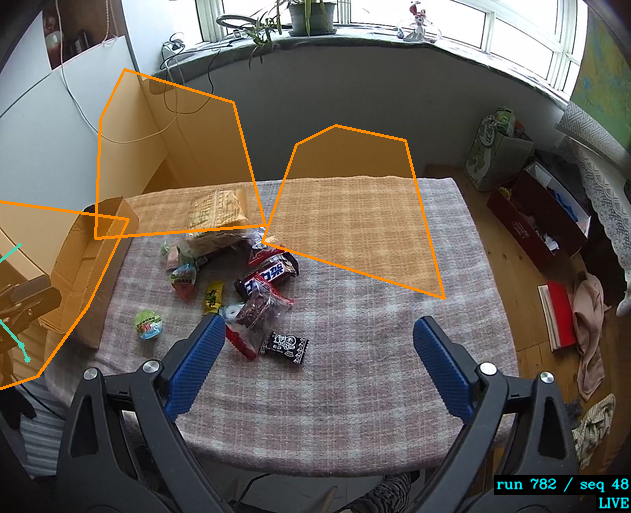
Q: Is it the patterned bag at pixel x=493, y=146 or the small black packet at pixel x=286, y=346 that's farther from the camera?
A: the patterned bag
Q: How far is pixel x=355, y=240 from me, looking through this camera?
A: 32.0 centimeters
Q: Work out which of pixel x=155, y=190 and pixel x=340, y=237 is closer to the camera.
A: pixel x=340, y=237
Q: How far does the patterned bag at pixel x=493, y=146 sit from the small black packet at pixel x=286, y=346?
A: 80.0 centimeters
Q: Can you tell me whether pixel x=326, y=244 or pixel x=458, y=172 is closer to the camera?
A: pixel x=326, y=244
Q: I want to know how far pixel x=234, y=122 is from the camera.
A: 65.4 centimeters
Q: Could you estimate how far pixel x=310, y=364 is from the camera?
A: 23.1 centimeters
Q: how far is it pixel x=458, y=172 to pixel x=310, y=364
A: 85.2 centimeters
